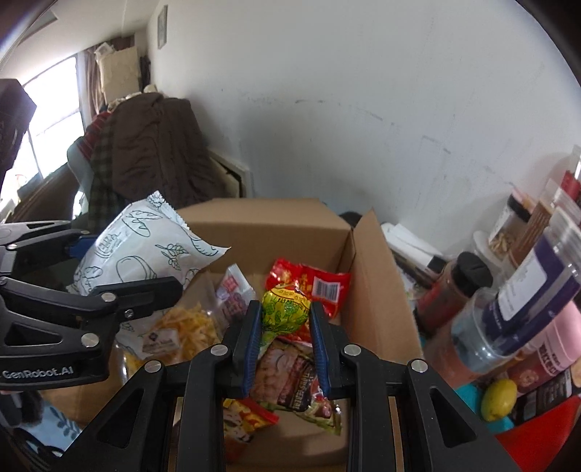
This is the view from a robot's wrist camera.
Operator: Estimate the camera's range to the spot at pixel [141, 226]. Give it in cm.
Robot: 10.7 centimetres
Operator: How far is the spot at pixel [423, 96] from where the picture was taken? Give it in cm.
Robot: 23.1 centimetres
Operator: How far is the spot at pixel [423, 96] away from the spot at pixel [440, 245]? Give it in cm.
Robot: 25.1 centimetres
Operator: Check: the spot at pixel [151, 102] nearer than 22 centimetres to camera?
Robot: no
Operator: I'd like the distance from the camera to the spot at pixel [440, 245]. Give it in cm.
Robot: 32.2 centimetres
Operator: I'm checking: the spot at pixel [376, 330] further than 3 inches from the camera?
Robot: yes
